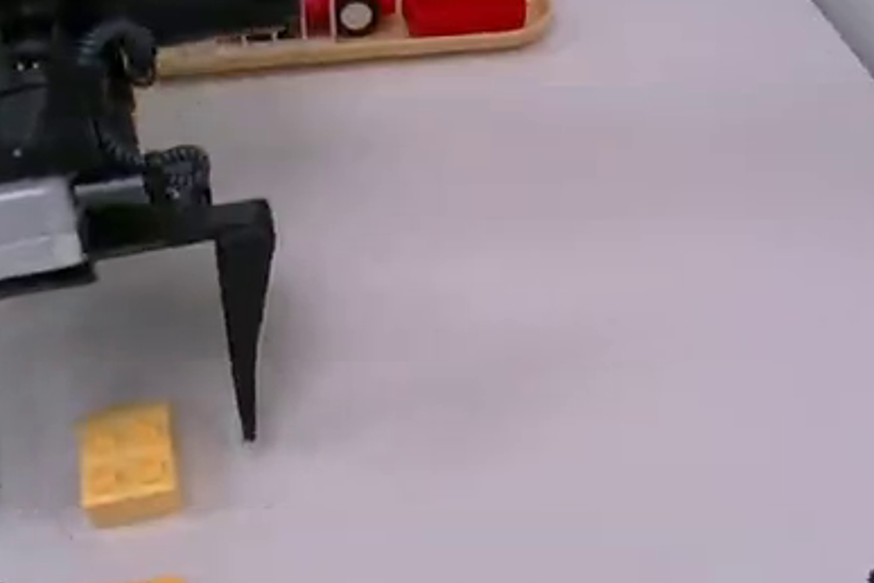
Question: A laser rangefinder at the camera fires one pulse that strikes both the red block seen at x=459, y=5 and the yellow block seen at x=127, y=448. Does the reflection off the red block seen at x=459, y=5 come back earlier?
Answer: No.

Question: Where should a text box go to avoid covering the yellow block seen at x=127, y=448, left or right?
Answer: Right.

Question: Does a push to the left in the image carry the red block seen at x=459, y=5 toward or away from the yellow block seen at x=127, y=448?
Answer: Toward.

